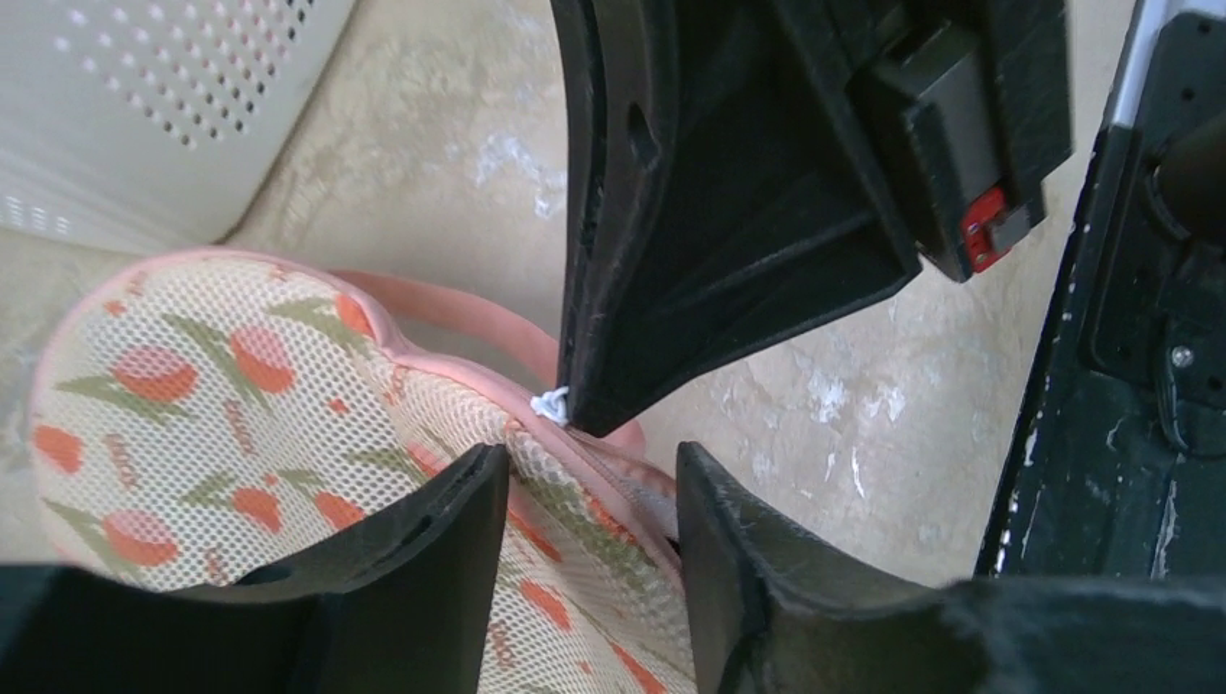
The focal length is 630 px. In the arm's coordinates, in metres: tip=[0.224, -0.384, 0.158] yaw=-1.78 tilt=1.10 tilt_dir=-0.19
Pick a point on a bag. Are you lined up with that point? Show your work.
Bag: at (245, 412)
Going straight down, the gripper lands at: (615, 483)
Gap right in the image: about -0.124 m
Gap up in the image: about 0.020 m
Image right, in the arm's axes = (cos(yaw), sin(yaw)) = (cos(-1.78), sin(-1.78)) = (-0.208, -0.978)
Image up, in the arm's axes = (-sin(yaw), cos(yaw)) = (0.978, -0.208)
Move = gap right * image right + gap up * image up = -0.124 * (-0.208, -0.978) + 0.020 * (0.978, -0.208) = (0.045, 0.117) m
New position = tip + move = (0.224, -0.384) + (0.045, 0.117) = (0.269, -0.267) m
Length of the move = sqrt(0.045^2 + 0.117^2) = 0.125 m
Lined up (within 0.02 m)? 0.125 >= 0.02, so no
